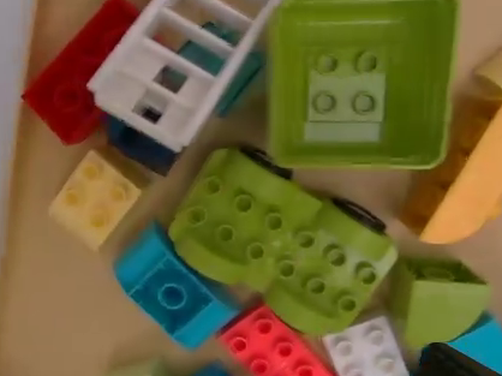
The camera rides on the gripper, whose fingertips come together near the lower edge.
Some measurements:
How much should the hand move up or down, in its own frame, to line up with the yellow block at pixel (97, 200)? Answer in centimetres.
The gripper's vertical error to the yellow block at pixel (97, 200), expressed in its own frame, is 2.3 centimetres down.
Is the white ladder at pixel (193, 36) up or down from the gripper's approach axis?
In the gripper frame, the vertical direction toward the white ladder at pixel (193, 36) is up.
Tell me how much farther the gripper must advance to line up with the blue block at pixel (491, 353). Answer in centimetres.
Roughly 8.6 centimetres ahead of the tips.
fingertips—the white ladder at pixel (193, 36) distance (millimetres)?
About 126 millimetres from the white ladder at pixel (193, 36).
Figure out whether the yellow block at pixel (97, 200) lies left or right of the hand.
That's left.
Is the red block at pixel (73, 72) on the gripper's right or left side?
I'd say left.
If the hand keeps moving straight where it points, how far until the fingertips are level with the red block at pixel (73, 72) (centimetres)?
14.3 centimetres more.
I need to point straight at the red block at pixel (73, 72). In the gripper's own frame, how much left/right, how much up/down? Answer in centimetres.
The alignment correction needed for the red block at pixel (73, 72) in the gripper's frame is 5.2 centimetres left and 3.3 centimetres up.
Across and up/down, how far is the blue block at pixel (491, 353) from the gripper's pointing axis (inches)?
In the gripper frame, pointing the fingers straight at the blue block at pixel (491, 353) calls for a shift of 5.3 inches right and 3.1 inches down.
